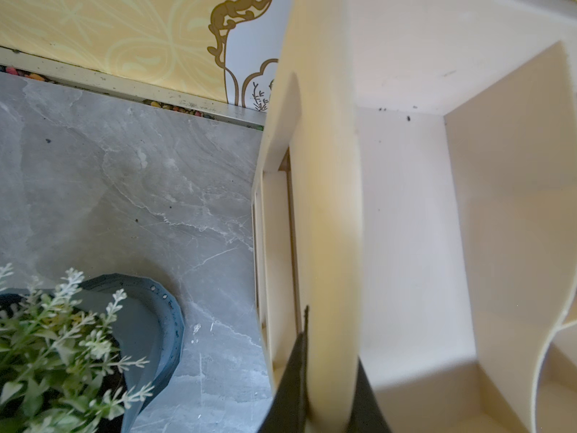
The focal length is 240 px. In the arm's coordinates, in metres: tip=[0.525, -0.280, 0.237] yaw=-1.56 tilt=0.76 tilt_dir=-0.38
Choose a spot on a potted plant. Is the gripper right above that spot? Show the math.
Potted plant: at (52, 366)
Going straight down, the gripper lands at: (259, 292)
Gap right in the image ~ -0.122 m
Gap up in the image ~ -0.019 m
Image right, in the arm's axes = (cos(yaw), sin(yaw)) = (cos(-1.56), sin(-1.56)) = (0.011, -1.000)
Image up, in the arm's axes = (-sin(yaw), cos(yaw)) = (1.000, 0.011)
Move = gap right * image right + gap up * image up = -0.122 * (0.011, -1.000) + (-0.019) * (1.000, 0.011) = (-0.020, 0.122) m
New position = tip + move = (0.525, -0.280) + (-0.020, 0.122) = (0.505, -0.158) m
Length of the move = sqrt((-0.020)**2 + 0.122**2) = 0.124 m
Lined up (within 0.02 m)? 0.124 >= 0.02, so no
